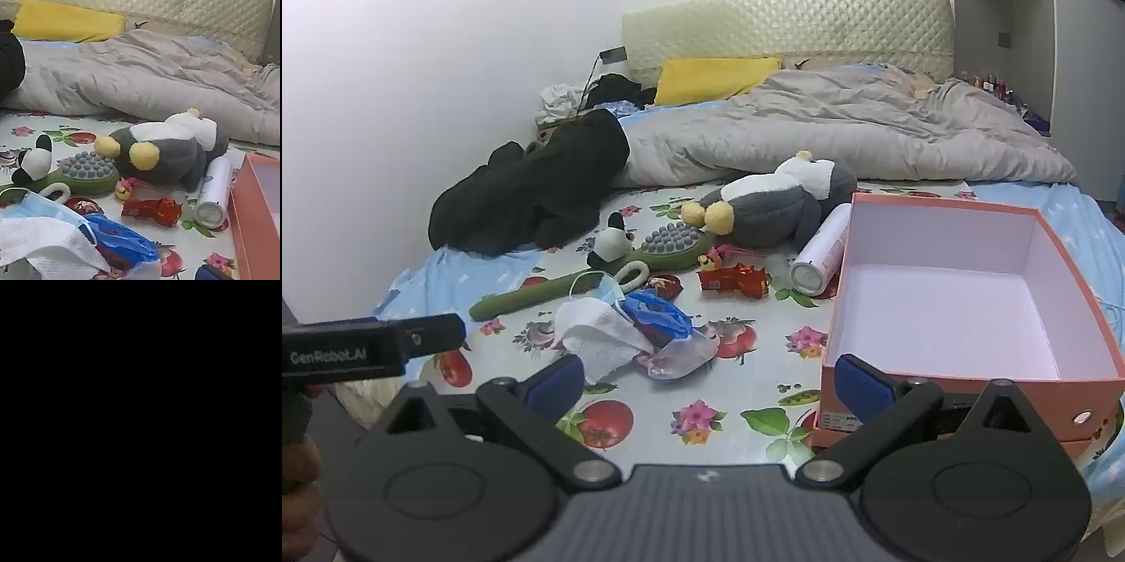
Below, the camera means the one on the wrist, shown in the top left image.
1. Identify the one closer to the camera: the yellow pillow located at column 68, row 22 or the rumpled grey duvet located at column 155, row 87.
Closer: the rumpled grey duvet
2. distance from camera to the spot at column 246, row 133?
The camera is 95.3 cm from the spot at column 246, row 133.
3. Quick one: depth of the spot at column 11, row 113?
Maybe 87.1 cm.
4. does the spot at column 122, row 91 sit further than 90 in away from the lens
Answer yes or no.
No
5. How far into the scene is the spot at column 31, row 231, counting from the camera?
It's roughly 42.0 cm from the lens.
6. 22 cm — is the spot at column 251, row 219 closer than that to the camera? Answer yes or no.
No
